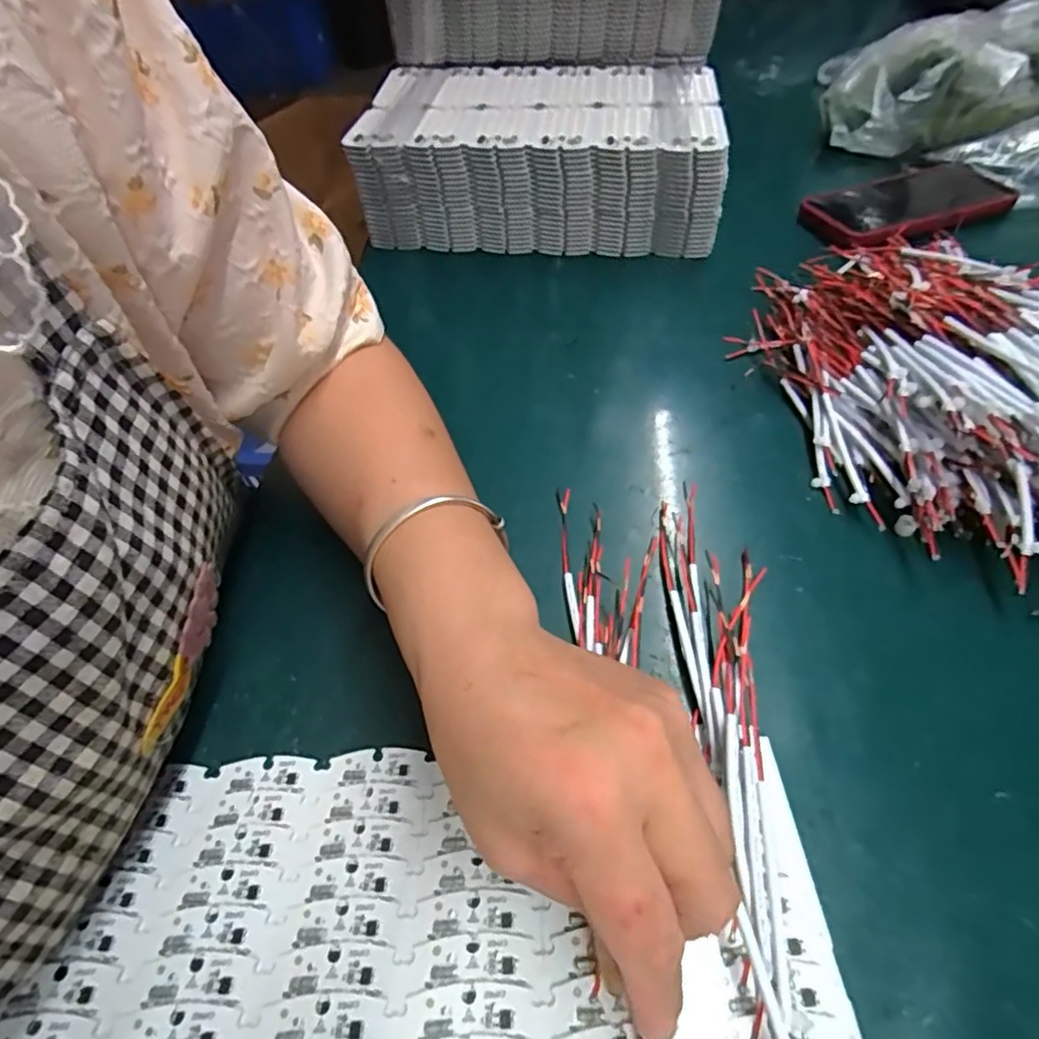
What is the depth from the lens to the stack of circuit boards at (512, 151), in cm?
53.1
